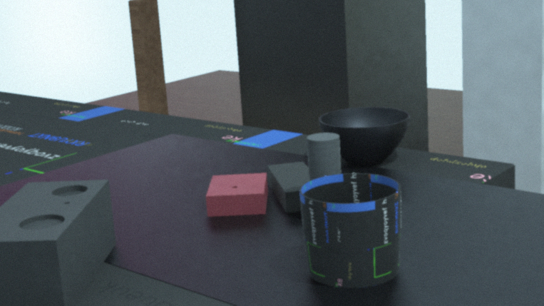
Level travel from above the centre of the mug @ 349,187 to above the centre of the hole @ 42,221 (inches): 8.7in
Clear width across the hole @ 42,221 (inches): 1.3in
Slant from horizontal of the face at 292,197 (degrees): 90 degrees
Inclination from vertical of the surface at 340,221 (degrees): 1 degree
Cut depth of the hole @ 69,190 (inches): 0.2in
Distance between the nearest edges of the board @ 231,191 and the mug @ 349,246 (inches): 3.2in
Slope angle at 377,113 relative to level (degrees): 79 degrees
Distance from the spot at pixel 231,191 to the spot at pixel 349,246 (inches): 8.0in
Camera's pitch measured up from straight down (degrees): 75 degrees
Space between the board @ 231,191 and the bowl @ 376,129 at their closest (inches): 3.5in
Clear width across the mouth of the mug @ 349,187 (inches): 2.7in
